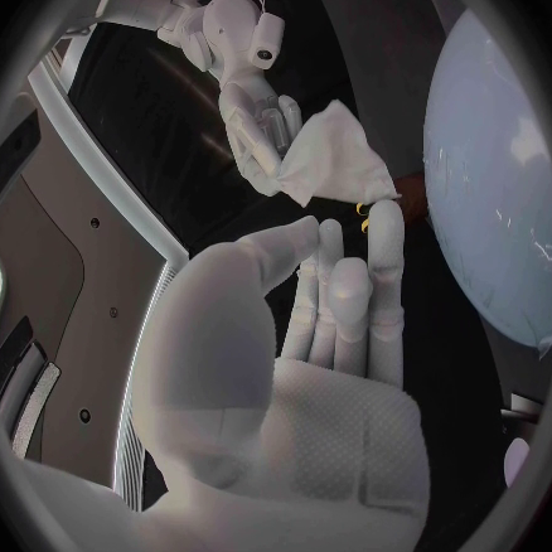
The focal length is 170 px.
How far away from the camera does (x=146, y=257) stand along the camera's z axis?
1.220 m

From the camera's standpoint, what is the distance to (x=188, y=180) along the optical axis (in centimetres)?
112.3

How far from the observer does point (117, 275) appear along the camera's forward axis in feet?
3.231

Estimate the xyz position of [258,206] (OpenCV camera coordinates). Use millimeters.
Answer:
(-123, -408, 1202)

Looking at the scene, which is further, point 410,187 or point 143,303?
point 143,303

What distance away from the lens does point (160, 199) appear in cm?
124.0

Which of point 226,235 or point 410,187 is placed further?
point 226,235

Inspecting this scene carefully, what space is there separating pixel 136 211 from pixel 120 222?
0.566 ft

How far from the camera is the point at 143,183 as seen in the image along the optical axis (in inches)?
44.34

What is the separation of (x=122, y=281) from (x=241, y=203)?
107.1cm

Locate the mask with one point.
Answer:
(334, 158)

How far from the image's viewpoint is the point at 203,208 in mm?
1287

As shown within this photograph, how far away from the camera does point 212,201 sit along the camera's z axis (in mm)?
1241

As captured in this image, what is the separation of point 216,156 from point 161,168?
1.558 feet

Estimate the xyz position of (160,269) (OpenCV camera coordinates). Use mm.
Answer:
(-1033, -53, 1330)

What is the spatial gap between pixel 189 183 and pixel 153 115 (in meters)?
0.495

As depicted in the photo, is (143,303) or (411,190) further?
(143,303)

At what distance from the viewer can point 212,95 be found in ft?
2.426
